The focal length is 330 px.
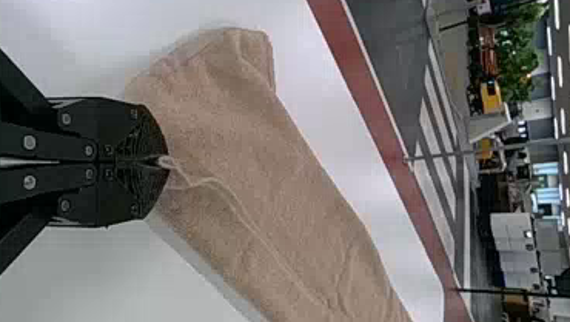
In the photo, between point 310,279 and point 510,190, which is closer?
point 310,279

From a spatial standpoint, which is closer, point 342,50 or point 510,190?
point 342,50

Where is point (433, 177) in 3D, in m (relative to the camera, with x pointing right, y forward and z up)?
(2.159, 4.875, -0.246)

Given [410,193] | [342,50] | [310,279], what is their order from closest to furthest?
[310,279] < [342,50] < [410,193]

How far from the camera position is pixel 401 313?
2.182ft

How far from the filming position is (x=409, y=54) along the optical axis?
4.650 metres

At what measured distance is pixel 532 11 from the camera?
35.452 ft

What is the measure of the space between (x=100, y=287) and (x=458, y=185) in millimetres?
7132

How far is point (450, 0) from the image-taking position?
804.1 cm

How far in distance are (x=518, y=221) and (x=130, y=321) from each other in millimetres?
9016

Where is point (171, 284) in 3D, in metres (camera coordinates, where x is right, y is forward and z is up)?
(-0.111, 0.325, -0.121)

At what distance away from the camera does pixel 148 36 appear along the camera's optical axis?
1.068 ft

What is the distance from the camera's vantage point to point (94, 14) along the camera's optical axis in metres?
0.287

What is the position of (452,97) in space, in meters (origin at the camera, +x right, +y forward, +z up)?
(3.524, 7.073, 1.336)

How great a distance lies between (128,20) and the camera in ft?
1.020

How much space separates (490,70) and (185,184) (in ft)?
37.891

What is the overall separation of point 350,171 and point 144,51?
40.5 cm

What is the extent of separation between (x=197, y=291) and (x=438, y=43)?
720.4cm

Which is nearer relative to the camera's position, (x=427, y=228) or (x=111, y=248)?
(x=111, y=248)

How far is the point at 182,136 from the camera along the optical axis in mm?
332

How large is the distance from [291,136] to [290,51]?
139 mm

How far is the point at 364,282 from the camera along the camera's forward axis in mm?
557

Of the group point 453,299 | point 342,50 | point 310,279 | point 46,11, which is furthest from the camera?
point 453,299
